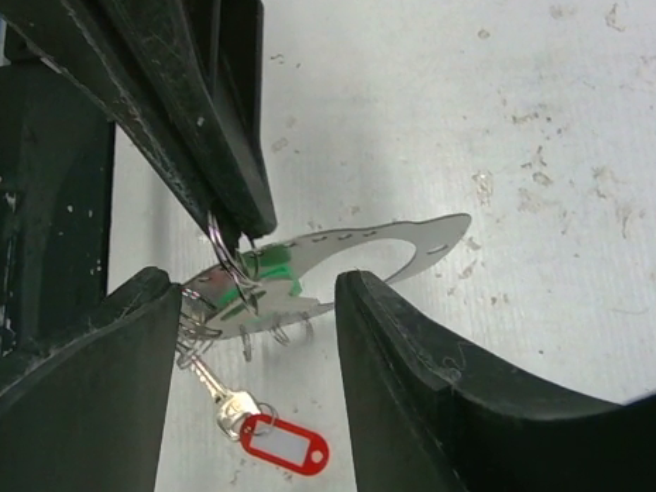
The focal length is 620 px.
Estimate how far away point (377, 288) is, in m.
0.127
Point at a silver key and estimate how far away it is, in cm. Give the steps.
Pixel: (234, 403)
Edge pixels: (189, 365), (244, 420)
Apparent span = √((244 − 189)² + (420 − 365)²) = 78 px
Real span ≈ 4.3 cm
Distance from the camera = focal length × real span / apparent span = 620 × 4.3 / 78 = 34.2 cm
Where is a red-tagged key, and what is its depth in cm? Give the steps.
Pixel: (277, 441)
Edge pixels: (241, 426), (326, 460)
Apparent span = √((326 − 241)² + (460 − 426)²) = 92 px
Real span ≈ 4.9 cm
Distance from the camera = focal length × real span / apparent span = 620 × 4.9 / 92 = 33.0 cm
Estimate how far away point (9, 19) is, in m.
0.137
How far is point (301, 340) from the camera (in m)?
0.343
